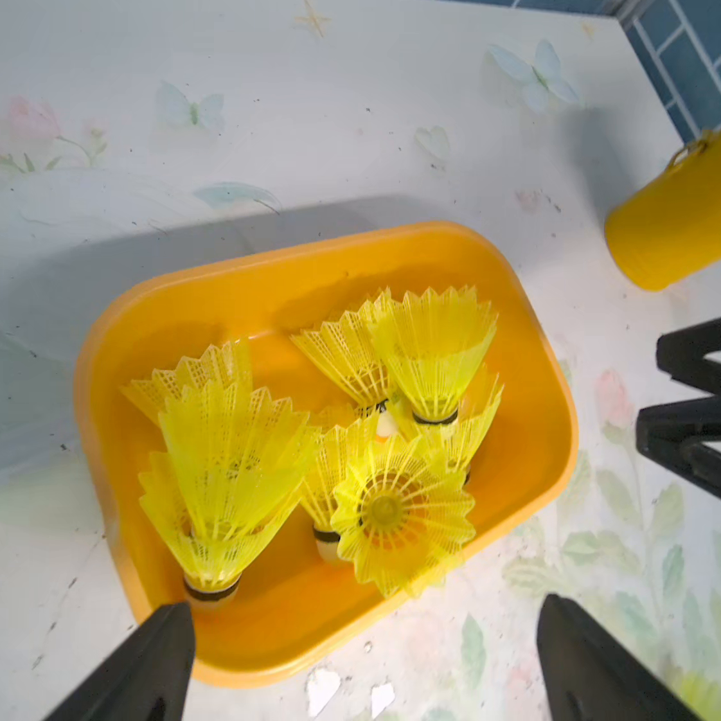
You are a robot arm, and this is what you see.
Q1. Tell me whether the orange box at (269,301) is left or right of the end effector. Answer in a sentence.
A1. Compared with the jaws, the orange box at (269,301) is off to the left.

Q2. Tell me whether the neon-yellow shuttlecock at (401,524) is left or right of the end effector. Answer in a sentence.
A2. Compared with the jaws, the neon-yellow shuttlecock at (401,524) is off to the right.

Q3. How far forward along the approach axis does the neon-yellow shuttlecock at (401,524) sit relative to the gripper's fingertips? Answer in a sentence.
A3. The approach depth from the fingertips to the neon-yellow shuttlecock at (401,524) is about 9.9 cm.

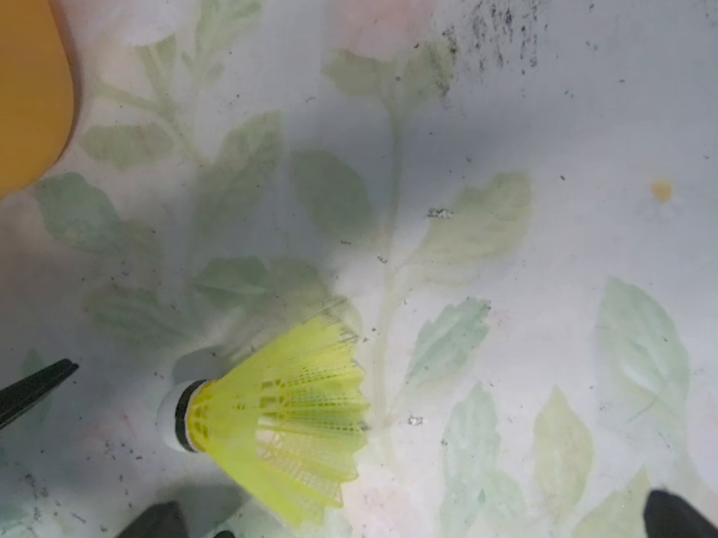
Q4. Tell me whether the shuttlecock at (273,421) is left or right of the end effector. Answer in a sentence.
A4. Compared with the jaws, the shuttlecock at (273,421) is off to the left.

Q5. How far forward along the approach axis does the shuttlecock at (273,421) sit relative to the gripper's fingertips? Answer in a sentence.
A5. The approach depth from the fingertips to the shuttlecock at (273,421) is about 8.5 cm.

